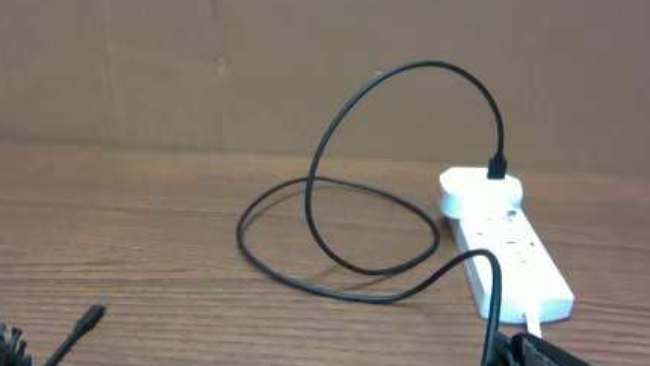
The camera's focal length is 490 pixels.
**Question:** Tell me the distance from the viewpoint to the spot at pixel (210, 171).
**Answer:** 58 cm.

**Question:** Which has the lower depth value, the spot at pixel (56, 147) or the spot at pixel (132, 356)?
**Answer:** The spot at pixel (132, 356).

**Question:** Who's closer to the camera, the spot at pixel (643, 312) or the spot at pixel (212, 179)?
**Answer:** The spot at pixel (643, 312).

**Question:** What is the distance between the camera and the spot at pixel (94, 79)?
**Answer:** 61 cm.

**Question:** Can you tell how far the spot at pixel (37, 94) is from the camera?
**Answer:** 63 cm.

**Question:** In three-dimensional space, how far apart are the spot at pixel (94, 79) and the spot at pixel (210, 171)?
**Answer:** 21 cm.

